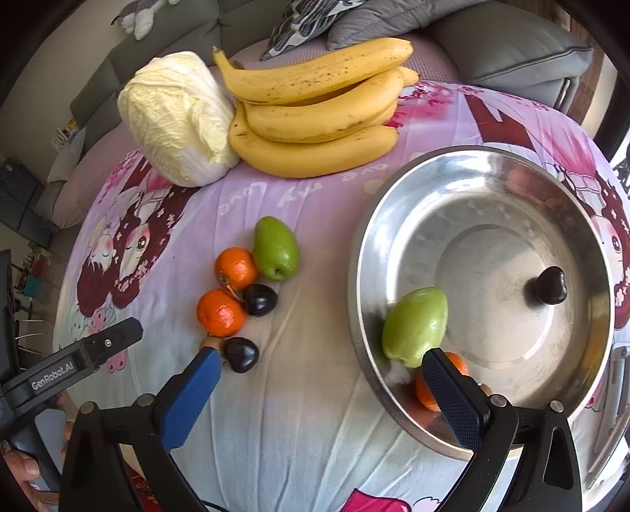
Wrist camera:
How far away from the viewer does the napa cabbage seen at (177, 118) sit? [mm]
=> 150 mm
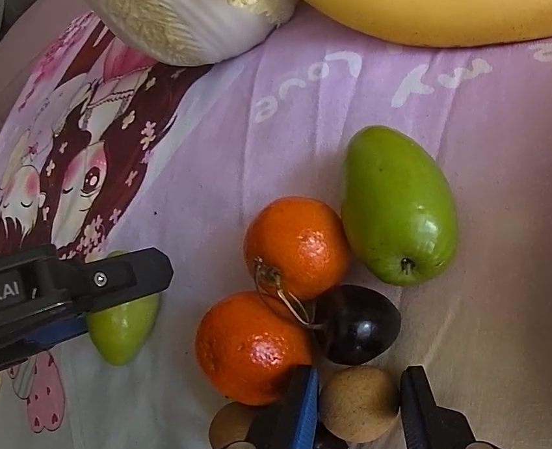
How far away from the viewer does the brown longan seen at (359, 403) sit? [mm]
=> 108 mm
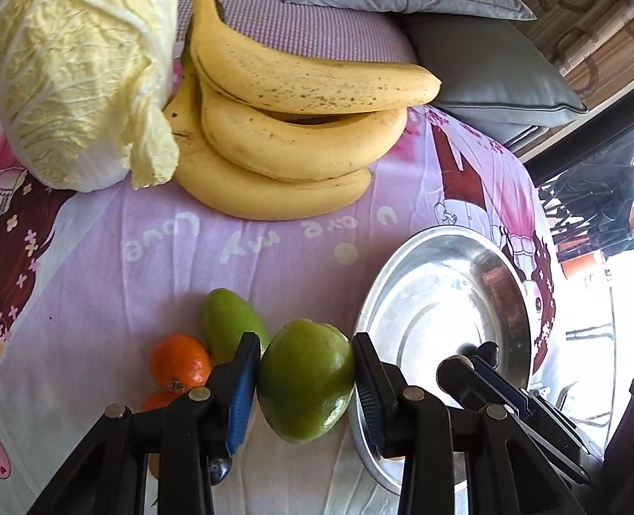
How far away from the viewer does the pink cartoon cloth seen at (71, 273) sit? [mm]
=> 141 mm
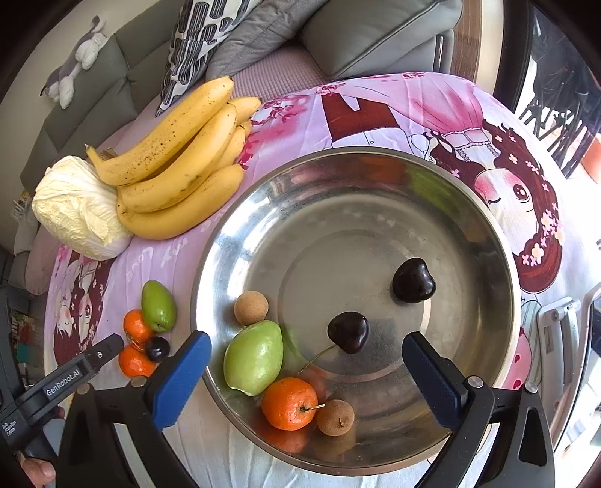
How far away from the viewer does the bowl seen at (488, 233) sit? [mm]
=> 123 mm
